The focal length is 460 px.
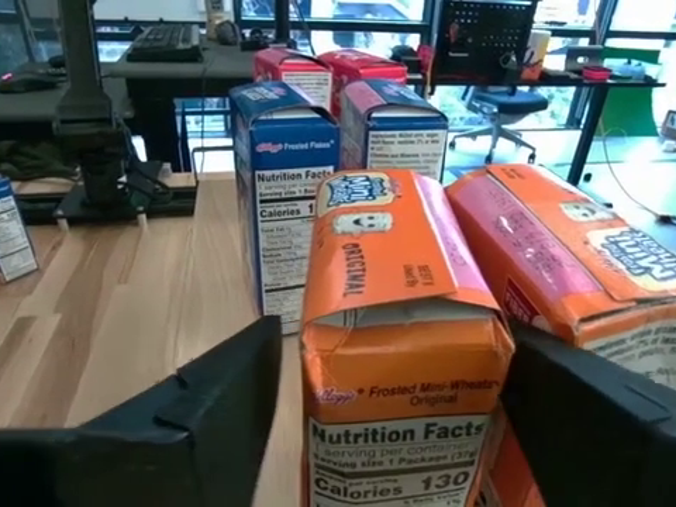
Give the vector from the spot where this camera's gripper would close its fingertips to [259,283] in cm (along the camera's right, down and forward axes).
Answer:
(-5.3, -0.3, 12.5)

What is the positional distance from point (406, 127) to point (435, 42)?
2171 mm

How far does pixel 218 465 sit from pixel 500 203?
91mm

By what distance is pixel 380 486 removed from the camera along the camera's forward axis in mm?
93

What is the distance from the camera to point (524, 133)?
3.96m

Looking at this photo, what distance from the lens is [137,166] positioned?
723 millimetres

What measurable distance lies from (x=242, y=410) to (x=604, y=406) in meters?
0.06

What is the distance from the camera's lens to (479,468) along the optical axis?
95mm

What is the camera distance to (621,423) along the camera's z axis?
2.37 inches

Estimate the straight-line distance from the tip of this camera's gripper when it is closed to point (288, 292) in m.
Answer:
0.14

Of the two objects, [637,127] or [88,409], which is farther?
[637,127]

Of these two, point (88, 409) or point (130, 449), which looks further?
point (88, 409)

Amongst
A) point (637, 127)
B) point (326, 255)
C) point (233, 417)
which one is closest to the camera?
point (233, 417)

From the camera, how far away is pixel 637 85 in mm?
2518

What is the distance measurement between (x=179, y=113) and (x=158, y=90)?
0.09 meters

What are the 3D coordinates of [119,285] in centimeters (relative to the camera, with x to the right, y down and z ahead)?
(-26.2, 3.8, 54.9)

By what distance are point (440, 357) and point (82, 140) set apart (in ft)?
2.18

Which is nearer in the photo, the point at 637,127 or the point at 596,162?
the point at 596,162

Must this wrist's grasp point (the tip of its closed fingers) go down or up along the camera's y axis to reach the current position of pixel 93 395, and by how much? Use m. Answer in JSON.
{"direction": "down", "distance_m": 0.107}

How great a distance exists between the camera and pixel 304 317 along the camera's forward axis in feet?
0.28

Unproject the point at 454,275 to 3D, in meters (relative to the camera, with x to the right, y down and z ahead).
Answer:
(0.022, 0.004, 0.087)

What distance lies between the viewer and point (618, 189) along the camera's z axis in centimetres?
308.4

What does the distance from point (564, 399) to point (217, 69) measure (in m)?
1.08

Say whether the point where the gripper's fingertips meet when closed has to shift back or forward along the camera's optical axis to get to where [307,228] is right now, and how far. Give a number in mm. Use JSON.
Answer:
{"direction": "forward", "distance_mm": 113}

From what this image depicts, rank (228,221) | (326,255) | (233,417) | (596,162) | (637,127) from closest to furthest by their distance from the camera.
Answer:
(233,417) < (326,255) < (228,221) < (596,162) < (637,127)

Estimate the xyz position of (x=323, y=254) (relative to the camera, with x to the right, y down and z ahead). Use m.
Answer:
(-0.003, 0.000, 0.100)

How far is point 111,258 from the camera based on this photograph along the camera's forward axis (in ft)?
1.97
